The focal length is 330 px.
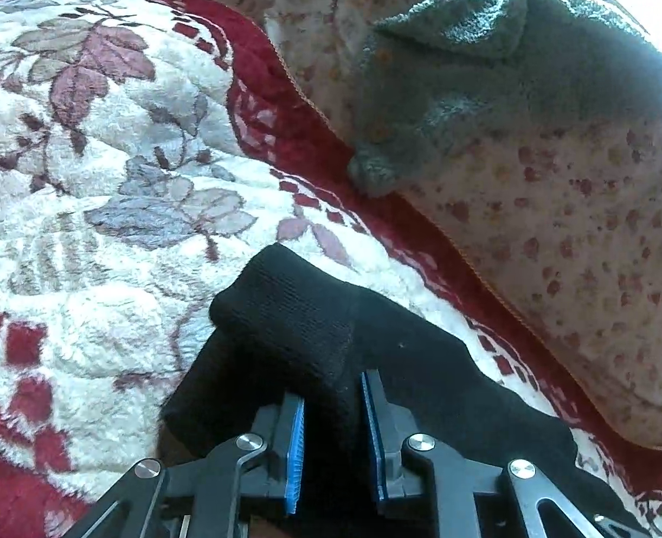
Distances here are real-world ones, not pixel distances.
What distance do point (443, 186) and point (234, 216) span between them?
10.93 inches

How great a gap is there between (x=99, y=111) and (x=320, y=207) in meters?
0.228

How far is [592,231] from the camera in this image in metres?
0.384

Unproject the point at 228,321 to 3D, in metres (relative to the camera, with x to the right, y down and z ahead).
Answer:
(-0.036, 0.018, 0.112)

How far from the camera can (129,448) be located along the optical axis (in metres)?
0.113

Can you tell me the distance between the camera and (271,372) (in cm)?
10.8

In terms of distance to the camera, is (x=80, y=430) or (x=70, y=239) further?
(x=70, y=239)

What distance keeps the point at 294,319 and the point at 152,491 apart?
0.076m

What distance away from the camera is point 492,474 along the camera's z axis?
0.215ft

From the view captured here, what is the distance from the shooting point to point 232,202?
0.892 feet

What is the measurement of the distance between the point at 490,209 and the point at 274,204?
0.926ft

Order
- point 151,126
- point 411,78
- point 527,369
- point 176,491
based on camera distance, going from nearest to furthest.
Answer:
point 176,491
point 151,126
point 527,369
point 411,78

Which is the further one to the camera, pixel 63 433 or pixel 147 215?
pixel 147 215

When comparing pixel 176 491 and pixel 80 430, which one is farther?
pixel 80 430

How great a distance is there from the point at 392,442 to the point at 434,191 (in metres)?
0.383

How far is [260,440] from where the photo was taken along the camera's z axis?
0.078m

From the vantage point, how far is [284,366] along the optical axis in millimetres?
105

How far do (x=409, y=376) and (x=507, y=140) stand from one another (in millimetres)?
387

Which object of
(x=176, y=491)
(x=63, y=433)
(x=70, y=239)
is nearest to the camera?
(x=176, y=491)

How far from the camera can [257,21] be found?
0.415 m

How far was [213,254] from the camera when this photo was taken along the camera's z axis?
209 mm

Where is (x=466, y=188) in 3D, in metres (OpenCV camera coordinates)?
(0.175, -0.108, 0.404)

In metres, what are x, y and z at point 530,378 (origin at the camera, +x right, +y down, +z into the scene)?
(0.231, 0.121, 0.321)
